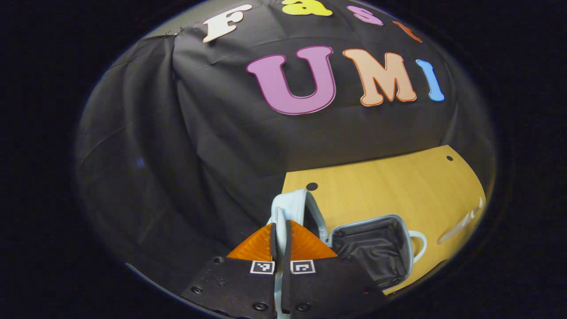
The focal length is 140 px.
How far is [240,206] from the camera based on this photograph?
84.6 cm

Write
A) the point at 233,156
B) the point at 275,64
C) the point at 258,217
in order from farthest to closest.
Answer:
the point at 258,217 > the point at 233,156 > the point at 275,64

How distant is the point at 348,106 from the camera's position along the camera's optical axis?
482 mm

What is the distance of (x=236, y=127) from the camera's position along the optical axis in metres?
0.61

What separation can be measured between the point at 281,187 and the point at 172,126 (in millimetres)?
729

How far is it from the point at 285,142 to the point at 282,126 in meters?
0.09

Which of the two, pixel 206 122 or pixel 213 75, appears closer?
pixel 213 75

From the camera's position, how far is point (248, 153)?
0.71m

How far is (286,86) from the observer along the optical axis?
460 millimetres

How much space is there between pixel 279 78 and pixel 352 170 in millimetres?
564

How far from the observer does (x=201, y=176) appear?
0.67 m

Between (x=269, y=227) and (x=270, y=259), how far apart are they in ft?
0.17

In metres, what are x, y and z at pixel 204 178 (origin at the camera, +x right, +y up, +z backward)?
(-0.425, -0.100, -0.688)

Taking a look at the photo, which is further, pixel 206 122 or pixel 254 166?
pixel 254 166

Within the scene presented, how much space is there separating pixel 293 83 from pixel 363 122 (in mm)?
343

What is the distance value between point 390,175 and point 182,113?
3.571ft

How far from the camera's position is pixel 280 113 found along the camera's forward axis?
541mm

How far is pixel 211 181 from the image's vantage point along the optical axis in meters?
0.72

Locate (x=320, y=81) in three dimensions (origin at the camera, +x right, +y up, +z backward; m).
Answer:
(0.138, 0.333, -0.427)

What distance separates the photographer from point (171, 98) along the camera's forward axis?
486 mm

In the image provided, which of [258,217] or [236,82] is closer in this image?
[236,82]

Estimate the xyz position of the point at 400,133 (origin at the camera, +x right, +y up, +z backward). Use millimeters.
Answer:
(584, 162, -504)

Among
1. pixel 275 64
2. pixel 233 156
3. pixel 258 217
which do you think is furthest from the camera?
pixel 258 217
